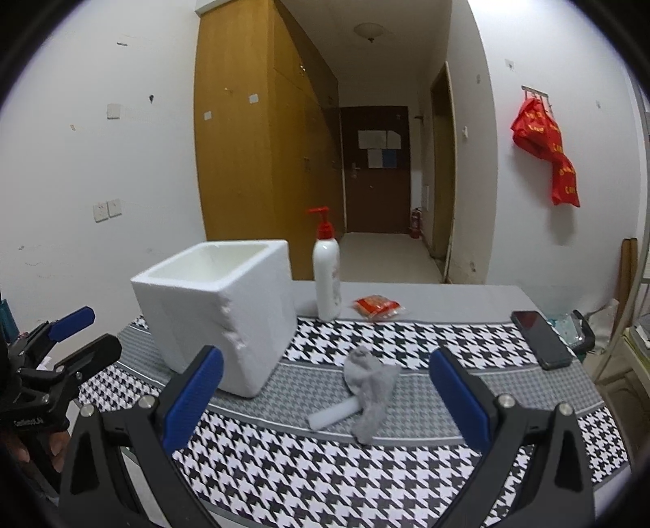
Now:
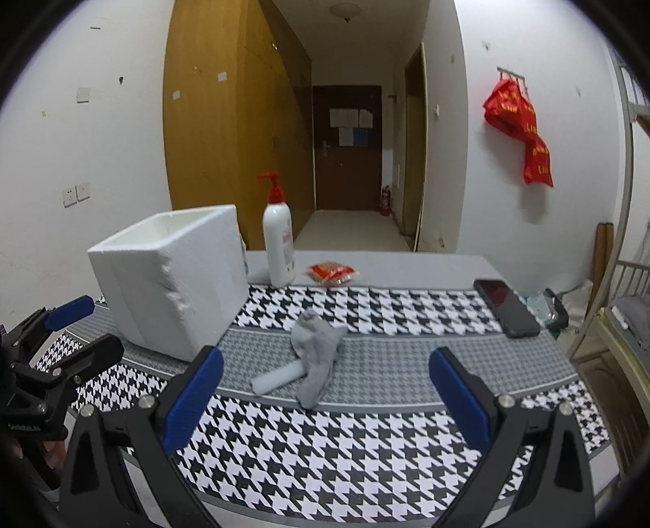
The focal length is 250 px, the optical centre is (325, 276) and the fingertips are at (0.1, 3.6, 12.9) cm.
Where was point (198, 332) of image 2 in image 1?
[253, 370]
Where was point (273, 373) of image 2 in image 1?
[328, 410]
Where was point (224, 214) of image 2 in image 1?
[278, 251]
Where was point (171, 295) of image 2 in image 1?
[230, 336]
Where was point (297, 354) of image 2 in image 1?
[351, 391]
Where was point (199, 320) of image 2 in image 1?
[254, 358]
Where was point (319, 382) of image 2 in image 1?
[376, 420]
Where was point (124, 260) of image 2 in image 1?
[176, 296]
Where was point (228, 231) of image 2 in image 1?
[281, 267]
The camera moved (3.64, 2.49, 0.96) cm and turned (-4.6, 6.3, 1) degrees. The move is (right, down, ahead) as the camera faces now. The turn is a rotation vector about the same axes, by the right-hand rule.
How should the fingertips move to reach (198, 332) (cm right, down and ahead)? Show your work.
In image 1: (253, 370)
Lens distortion: too large to triangulate
Depth by eye ≈ 26.9 cm
Right of the camera ≈ -15.4 cm
Down from the camera ≈ 6.8 cm
From the fingertips = (right, down, depth) − fingertips = (-15.4, 6.8, 26.9) − (0.1, 3.6, 12.9) = (-15.5, 3.2, 14.0) cm
Between the fingers? no
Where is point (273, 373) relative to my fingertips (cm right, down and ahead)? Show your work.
In image 1: (328, 410)
Lens distortion: too large to triangulate
Depth by eye ≈ 26.1 cm
Right of the camera ≈ -5.9 cm
Down from the camera ≈ 10.9 cm
From the fingertips = (right, down, depth) − fingertips = (-5.9, 10.9, 26.1) − (0.1, 3.6, 12.9) = (-6.0, 7.3, 13.2) cm
Between the fingers? no
